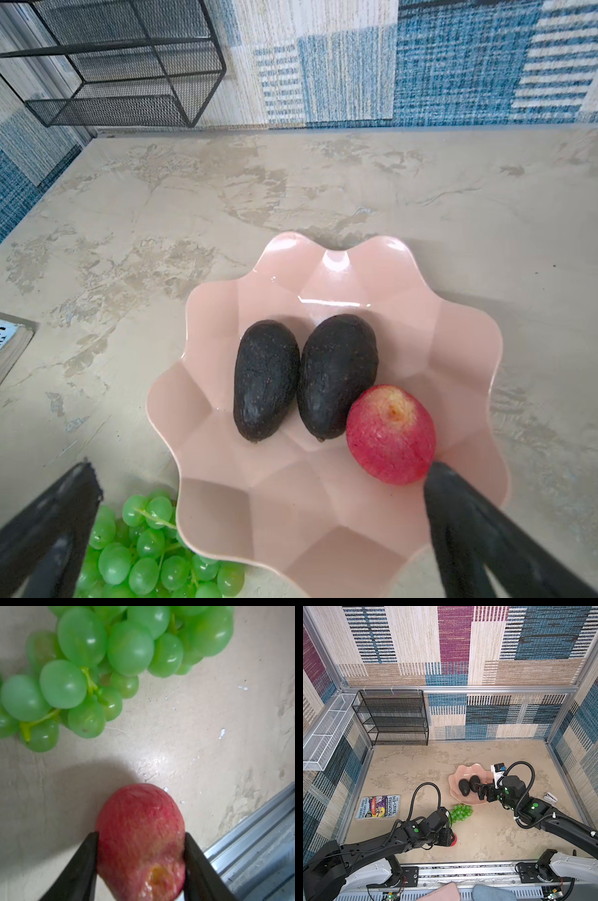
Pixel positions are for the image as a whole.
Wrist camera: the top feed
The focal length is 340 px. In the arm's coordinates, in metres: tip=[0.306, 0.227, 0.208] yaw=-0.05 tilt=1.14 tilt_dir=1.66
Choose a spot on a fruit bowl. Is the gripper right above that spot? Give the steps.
Fruit bowl: at (461, 331)
Going straight down, the gripper lands at: (325, 531)
Gap right in the picture: about 0.113 m
Gap up in the picture: about 0.108 m
Picture right, in the arm's axes = (cos(yaw), sin(yaw)) = (cos(-0.05), sin(-0.05)) = (0.999, -0.050)
Picture up, in the arm's axes = (-sin(yaw), cos(yaw)) = (0.050, 0.999)
Move = gap right * picture right + gap up * picture up = 0.113 * (0.999, -0.050) + 0.108 * (0.050, 0.999) = (0.118, 0.102) m
New position = tip + move = (0.306, 0.227) + (0.118, 0.102) = (0.424, 0.329) m
Distance to move = sqrt(0.118^2 + 0.102^2) = 0.156 m
Lined up (within 0.02 m)? 0.156 >= 0.02, so no
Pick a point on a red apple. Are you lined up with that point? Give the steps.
Red apple: at (391, 435)
Going straight down, the gripper lands at: (325, 531)
Gap right in the picture: about 0.049 m
Gap up in the picture: about 0.042 m
Picture right, in the arm's axes = (cos(yaw), sin(yaw)) = (cos(-0.05), sin(-0.05)) = (0.999, -0.050)
Picture up, in the arm's axes = (-sin(yaw), cos(yaw)) = (0.050, 0.999)
Move = gap right * picture right + gap up * picture up = 0.049 * (0.999, -0.050) + 0.042 * (0.050, 0.999) = (0.051, 0.040) m
New position = tip + move = (0.306, 0.227) + (0.051, 0.040) = (0.357, 0.267) m
Distance to move = sqrt(0.051^2 + 0.040^2) = 0.065 m
Lined up (within 0.02 m)? 0.065 >= 0.02, so no
